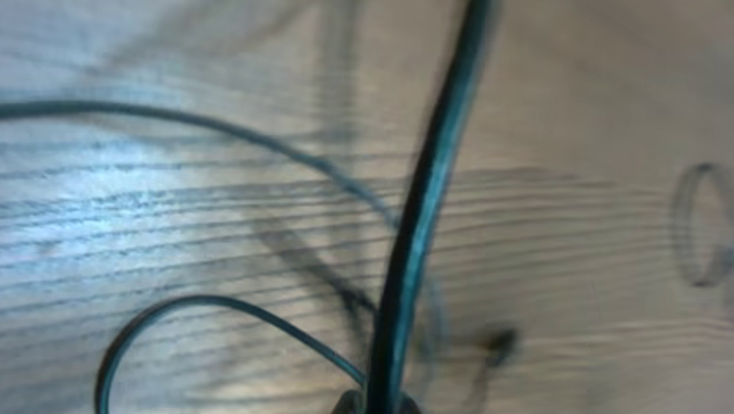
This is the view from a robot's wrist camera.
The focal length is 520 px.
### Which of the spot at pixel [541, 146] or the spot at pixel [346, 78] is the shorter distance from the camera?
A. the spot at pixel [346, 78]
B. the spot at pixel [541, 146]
A

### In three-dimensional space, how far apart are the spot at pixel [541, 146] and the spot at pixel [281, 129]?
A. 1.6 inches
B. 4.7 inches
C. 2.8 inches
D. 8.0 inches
D

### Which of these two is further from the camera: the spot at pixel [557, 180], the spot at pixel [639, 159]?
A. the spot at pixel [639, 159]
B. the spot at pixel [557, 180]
A

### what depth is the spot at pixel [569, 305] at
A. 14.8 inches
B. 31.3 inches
A

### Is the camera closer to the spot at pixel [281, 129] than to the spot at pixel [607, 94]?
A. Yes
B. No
A

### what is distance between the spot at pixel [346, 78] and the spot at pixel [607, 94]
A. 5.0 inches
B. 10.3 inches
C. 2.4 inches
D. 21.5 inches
B

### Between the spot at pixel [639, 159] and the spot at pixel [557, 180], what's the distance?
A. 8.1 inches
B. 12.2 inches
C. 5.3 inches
C

